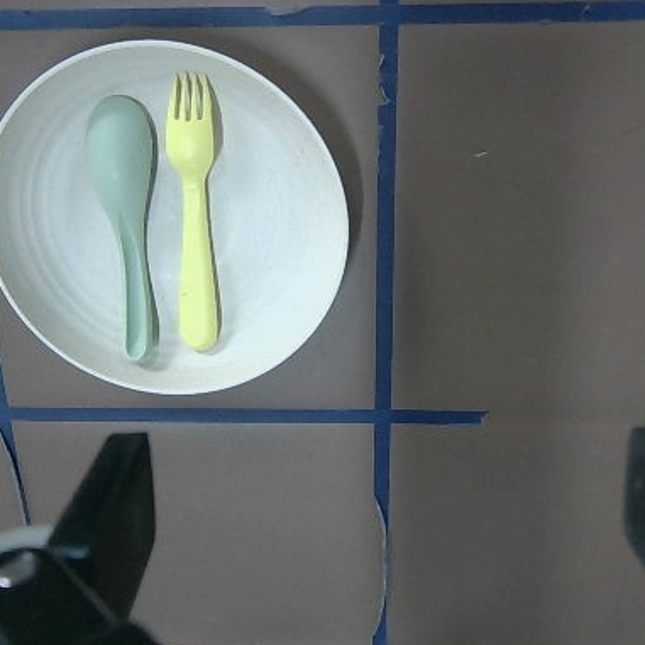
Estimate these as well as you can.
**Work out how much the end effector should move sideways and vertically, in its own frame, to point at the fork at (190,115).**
Aligning the claw with the fork at (190,115) in the end effector's frame takes 9.1 centimetres left and 5.8 centimetres up.

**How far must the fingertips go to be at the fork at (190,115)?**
About 29.4 centimetres from the fork.

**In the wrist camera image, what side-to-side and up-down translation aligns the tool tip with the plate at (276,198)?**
4.8 centimetres left and 1.2 centimetres up should do it.

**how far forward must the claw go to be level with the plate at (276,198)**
28.9 centimetres more.

